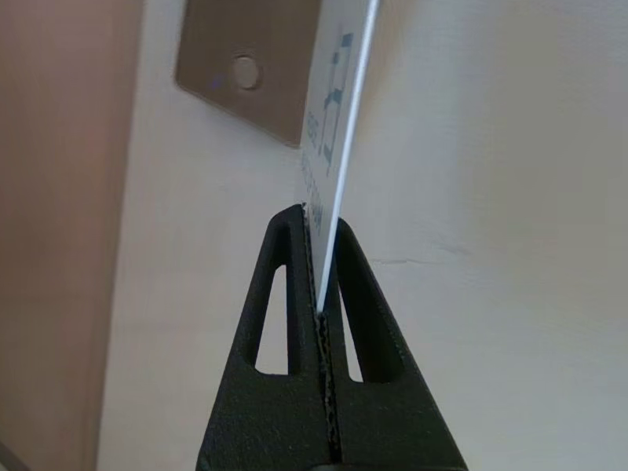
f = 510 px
If I'm looking through this camera, how far away is point 85,447? Roughly is fine.
58cm.

For the log: distance between point 85,447 and point 488,267? Roughly is fine.
56cm.

Which is closer to where the photo was taken from, point 509,39 or point 78,327?
Point 509,39.

Give me the depth of point 506,31. Roughly is fine.
17cm.

What's the range from the camera to point 518,131? Roughly is fine.
19cm.

What is the direct line distance between point 78,327 and point 506,31? Roughly is fine.
43cm.

